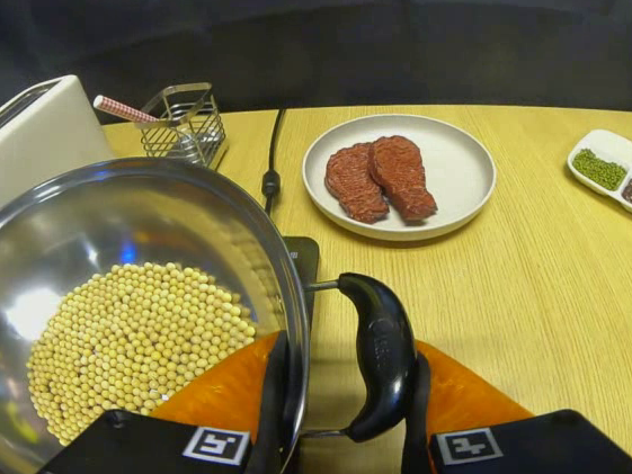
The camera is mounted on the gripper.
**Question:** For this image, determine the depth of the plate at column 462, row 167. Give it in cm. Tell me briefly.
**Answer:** Approximately 38.7 cm.

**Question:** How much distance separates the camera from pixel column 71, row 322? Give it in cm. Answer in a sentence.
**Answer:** It's about 20.5 cm away.

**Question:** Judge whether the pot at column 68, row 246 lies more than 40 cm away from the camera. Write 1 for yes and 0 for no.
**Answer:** 0

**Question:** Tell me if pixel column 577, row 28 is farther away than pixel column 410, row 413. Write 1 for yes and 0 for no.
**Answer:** 1

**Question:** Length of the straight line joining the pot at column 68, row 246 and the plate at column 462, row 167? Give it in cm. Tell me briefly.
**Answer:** roughly 40.5 cm

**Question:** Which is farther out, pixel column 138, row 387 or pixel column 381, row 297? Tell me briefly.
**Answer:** Farther: pixel column 138, row 387

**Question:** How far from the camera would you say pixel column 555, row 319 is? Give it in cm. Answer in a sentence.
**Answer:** It's roughly 24.8 cm from the lens.

